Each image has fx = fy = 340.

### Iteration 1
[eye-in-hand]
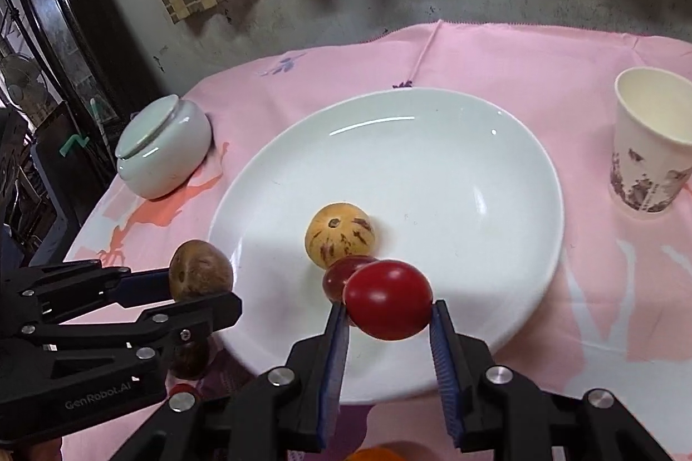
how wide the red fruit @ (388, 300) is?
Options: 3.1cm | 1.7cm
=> 3.1cm

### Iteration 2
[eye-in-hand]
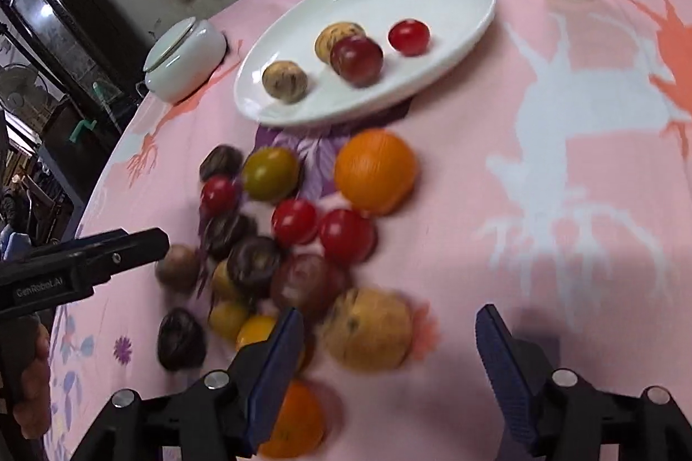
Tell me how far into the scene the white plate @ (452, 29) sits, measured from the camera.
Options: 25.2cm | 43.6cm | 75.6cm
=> 25.2cm
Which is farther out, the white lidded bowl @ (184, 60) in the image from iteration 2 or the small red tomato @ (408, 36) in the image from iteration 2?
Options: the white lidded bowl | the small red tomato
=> the white lidded bowl
